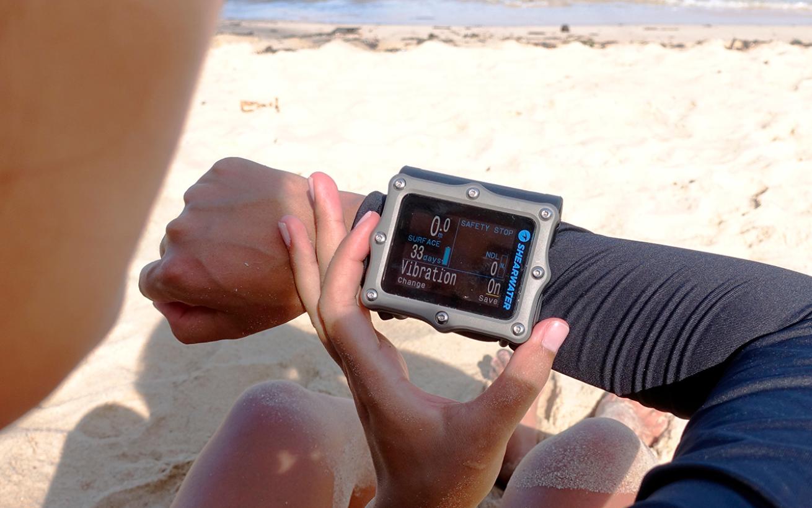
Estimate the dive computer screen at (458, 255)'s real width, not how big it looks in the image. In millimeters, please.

57 mm

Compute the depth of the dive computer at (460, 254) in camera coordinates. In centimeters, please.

42.0 cm

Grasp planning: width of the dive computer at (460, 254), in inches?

3.3 in

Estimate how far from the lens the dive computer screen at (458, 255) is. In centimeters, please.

42.0 cm

